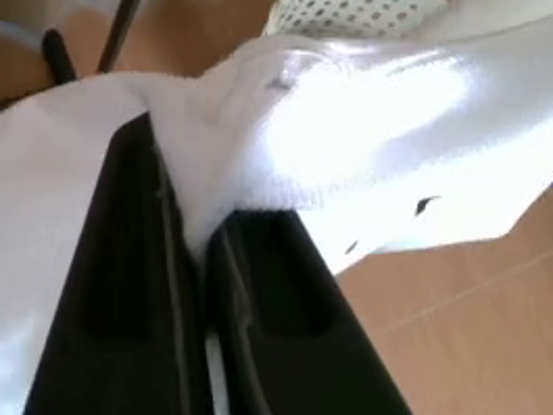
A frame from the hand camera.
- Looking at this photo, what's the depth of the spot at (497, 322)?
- That's 154.4 centimeters.
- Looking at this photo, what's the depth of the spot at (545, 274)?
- That's 161.7 centimeters.
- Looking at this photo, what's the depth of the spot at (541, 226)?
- That's 164.2 centimeters.
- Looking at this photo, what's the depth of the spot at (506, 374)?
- That's 152.0 centimeters.
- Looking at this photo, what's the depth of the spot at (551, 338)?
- That's 158.2 centimeters.
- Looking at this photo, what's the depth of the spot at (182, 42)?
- That's 140.7 centimeters.
